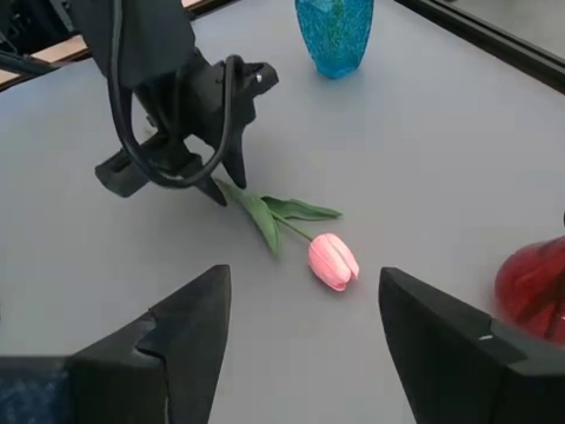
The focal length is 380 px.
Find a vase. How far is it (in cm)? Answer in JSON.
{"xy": [334, 21], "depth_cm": 40.6}
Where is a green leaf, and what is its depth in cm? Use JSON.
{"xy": [292, 207], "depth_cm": 36.3}
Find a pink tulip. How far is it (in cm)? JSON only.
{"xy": [334, 265], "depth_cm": 29.4}
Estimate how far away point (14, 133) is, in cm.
53.7
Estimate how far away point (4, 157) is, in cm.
51.0
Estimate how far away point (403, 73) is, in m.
0.455
